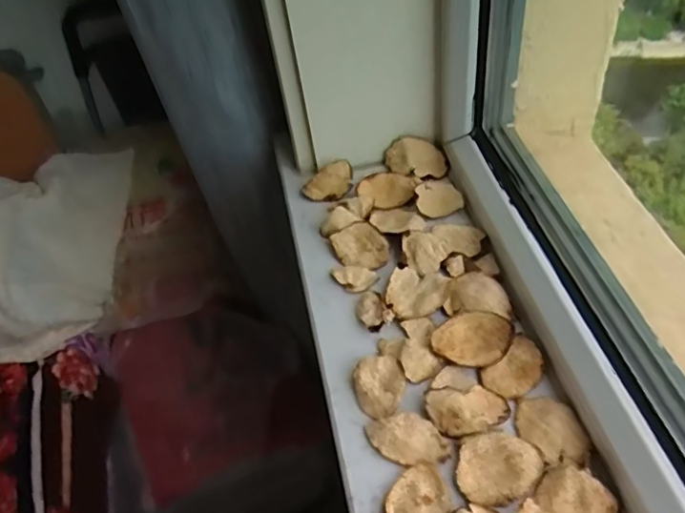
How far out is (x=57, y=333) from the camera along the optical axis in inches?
36.13

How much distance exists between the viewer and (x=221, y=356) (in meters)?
1.003

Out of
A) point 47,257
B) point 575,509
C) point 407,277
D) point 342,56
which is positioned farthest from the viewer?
point 47,257

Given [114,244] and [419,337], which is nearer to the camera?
[419,337]

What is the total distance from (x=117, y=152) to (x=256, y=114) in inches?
19.02

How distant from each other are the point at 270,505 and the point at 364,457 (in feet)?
2.092

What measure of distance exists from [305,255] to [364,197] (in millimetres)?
77

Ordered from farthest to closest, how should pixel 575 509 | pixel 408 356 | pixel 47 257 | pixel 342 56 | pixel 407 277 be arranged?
pixel 47 257, pixel 342 56, pixel 407 277, pixel 408 356, pixel 575 509

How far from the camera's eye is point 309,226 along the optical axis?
53.3 centimetres

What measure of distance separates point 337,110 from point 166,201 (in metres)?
0.551

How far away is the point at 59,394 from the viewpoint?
86.5 cm

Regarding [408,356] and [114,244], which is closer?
[408,356]

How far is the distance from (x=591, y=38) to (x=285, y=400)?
2.185 feet

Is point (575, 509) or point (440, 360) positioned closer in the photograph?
point (575, 509)

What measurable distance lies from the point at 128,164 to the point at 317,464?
616mm

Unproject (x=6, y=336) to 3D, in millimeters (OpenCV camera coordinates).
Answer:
(-514, 122, 885)

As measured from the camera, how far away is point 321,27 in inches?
19.29

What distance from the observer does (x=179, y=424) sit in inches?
35.68

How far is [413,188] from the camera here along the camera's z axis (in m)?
0.530

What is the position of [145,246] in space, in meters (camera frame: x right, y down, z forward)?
(-0.343, -0.017, 1.007)

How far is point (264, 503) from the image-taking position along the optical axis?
3.038 ft

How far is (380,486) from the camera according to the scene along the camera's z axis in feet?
1.194

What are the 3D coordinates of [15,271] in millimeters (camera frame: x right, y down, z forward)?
(-492, 22, 870)
